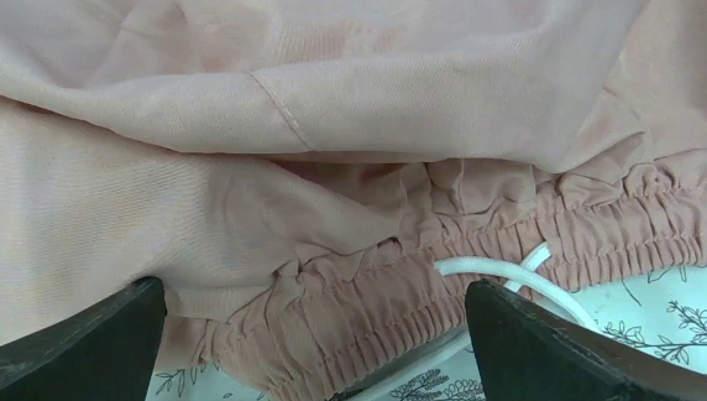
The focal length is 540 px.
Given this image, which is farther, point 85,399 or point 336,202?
point 336,202

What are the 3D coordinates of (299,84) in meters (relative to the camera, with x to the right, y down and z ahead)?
(-0.013, -0.028, 0.130)

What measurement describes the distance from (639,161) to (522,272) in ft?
0.19

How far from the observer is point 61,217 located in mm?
140

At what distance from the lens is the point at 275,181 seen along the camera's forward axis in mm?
151

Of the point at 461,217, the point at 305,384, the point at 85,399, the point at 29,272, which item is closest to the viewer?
the point at 85,399

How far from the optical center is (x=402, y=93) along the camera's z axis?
135 mm

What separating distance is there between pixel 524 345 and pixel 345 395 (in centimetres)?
8.7

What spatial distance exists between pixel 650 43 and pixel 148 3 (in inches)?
7.31

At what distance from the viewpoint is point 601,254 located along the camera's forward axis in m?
0.19

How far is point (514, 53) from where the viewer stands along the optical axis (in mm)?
138

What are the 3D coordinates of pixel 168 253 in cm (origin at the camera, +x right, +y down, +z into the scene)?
(-4.9, 1.4, 13.8)

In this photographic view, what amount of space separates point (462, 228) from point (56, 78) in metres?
0.13

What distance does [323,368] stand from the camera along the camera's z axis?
157 mm

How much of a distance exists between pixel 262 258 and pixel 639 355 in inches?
3.71

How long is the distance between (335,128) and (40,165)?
0.267ft

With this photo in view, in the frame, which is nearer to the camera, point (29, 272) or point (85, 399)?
point (85, 399)

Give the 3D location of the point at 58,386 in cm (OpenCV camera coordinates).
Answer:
(-5.0, 3.2, 8.6)

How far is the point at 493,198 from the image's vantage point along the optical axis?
0.591ft

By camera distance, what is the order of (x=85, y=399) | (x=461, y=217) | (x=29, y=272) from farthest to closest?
(x=461, y=217) → (x=29, y=272) → (x=85, y=399)

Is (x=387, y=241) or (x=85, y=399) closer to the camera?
(x=85, y=399)

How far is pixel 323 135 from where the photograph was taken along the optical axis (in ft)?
0.44

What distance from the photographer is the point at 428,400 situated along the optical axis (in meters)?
0.18
